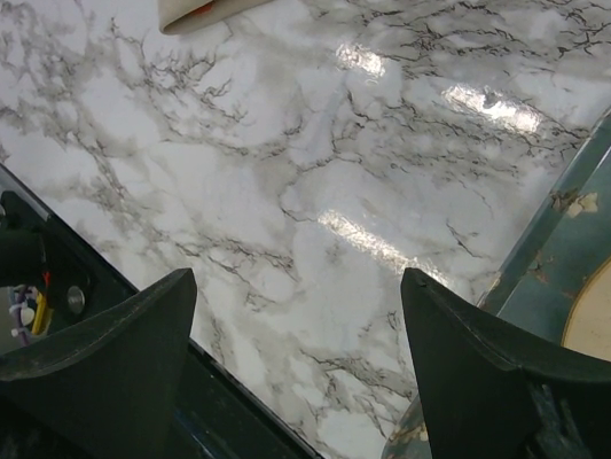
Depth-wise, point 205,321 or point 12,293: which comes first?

point 205,321

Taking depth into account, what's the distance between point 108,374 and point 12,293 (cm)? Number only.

57.5

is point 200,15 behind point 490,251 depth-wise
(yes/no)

yes

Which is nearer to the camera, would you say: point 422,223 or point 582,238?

point 582,238

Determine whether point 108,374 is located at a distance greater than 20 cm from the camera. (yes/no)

no

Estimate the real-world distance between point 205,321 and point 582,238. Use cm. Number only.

29.1

